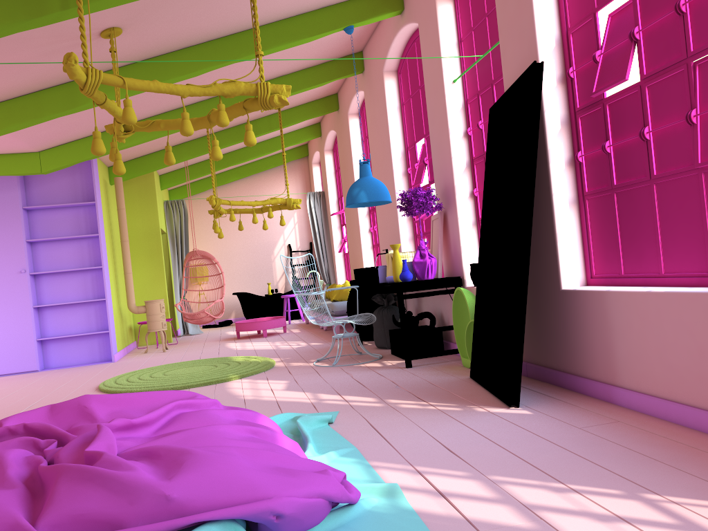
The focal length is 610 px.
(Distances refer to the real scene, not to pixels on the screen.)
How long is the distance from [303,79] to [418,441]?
6.53 meters

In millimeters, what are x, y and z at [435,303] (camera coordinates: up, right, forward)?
(-344, 921, 6895)

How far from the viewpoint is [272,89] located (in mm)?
4642

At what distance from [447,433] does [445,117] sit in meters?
3.53

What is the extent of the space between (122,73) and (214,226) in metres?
4.72

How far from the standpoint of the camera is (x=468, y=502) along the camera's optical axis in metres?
2.50

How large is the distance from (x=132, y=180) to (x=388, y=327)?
626 cm

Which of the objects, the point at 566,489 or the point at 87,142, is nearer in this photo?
the point at 566,489

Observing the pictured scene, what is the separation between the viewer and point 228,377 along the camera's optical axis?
243 inches

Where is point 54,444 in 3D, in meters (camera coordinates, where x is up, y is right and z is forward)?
(-0.71, -1.24, 2.53)

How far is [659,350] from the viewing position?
3365 millimetres

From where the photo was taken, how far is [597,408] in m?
3.71

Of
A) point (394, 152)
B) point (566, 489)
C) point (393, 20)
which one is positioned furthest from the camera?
point (394, 152)

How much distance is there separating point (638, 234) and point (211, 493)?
299 cm

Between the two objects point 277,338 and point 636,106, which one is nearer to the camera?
point 636,106

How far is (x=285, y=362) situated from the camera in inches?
278

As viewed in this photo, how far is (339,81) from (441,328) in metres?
5.69

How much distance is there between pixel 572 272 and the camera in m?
4.30

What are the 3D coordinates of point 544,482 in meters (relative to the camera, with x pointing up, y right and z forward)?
(-0.90, 0.82, 2.63)

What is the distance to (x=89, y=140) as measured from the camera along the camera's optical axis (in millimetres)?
8115

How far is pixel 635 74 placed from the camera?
948 cm

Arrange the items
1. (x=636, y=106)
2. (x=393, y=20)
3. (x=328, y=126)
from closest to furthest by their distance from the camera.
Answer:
(x=636, y=106), (x=393, y=20), (x=328, y=126)

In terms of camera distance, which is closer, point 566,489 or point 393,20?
point 566,489
